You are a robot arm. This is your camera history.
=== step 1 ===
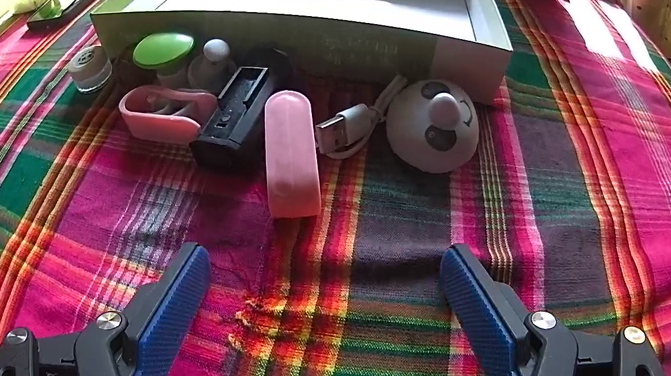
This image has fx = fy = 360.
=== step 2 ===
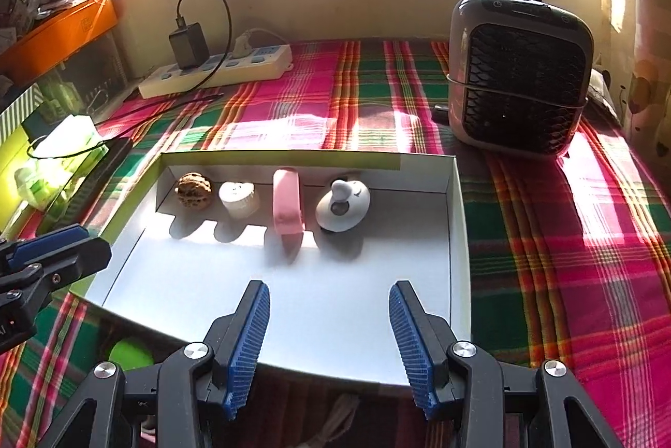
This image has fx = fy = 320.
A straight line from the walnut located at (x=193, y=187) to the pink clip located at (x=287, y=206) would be 8.2 centimetres long.
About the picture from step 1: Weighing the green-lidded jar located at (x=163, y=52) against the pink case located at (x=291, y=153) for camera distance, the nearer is the pink case.
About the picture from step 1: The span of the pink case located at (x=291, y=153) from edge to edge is 1.8 centimetres.
